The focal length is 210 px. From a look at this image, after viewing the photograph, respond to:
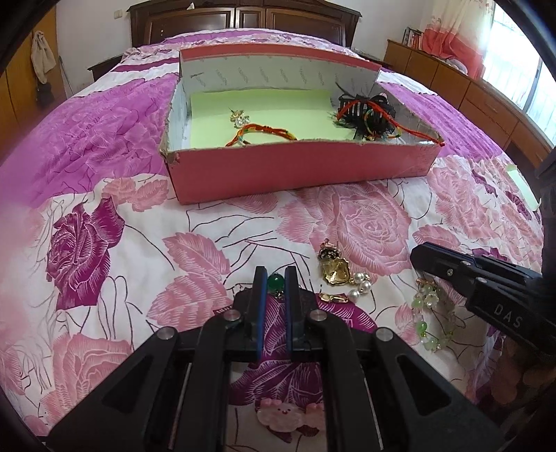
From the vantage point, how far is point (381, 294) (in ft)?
0.38

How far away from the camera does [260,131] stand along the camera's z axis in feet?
0.68

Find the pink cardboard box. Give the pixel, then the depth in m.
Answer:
(295, 170), 0.144 m

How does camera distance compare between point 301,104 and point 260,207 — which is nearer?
point 260,207

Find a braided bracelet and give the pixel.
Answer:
[264, 134]

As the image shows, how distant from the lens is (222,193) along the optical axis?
0.472 ft

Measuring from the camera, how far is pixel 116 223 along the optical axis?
0.396 ft

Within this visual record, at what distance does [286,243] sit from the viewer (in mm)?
134

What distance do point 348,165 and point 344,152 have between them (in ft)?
0.05

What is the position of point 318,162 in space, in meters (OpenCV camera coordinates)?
(0.030, -0.041, 0.141)

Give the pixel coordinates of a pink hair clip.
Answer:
(288, 416)

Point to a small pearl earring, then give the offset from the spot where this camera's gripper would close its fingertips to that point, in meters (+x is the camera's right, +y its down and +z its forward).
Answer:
(239, 116), offset (-0.040, -0.154, 0.089)

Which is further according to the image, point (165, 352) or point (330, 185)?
point (330, 185)

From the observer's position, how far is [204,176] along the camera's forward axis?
12.7 centimetres

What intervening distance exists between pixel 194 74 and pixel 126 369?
10.44 inches

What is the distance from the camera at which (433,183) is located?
0.652ft

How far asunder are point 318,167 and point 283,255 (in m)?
0.07

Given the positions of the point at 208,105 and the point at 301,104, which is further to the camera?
the point at 301,104

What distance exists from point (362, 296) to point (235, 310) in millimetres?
79

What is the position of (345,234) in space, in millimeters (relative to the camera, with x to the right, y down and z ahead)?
(50, 9, 144)

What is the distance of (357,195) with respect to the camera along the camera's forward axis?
170 mm
